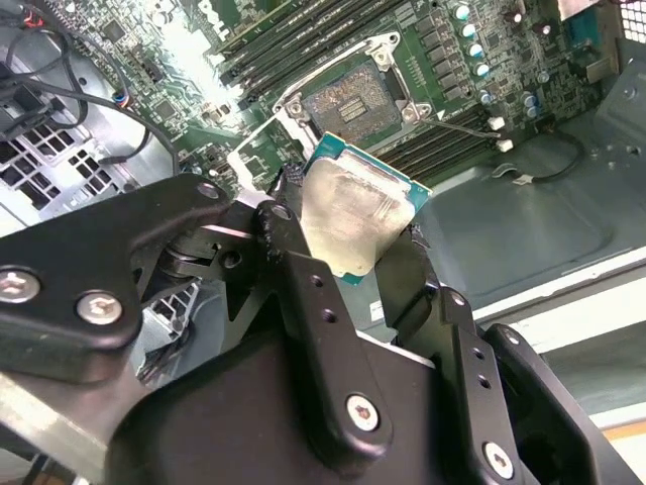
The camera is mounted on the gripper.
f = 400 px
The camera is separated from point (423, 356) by 0.10 metres.
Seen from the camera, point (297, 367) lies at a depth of 0.07 metres.
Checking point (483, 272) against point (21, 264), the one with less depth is point (21, 264).
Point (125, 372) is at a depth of 0.06 metres.
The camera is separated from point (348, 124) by 0.30 metres.
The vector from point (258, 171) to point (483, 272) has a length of 0.19 metres.
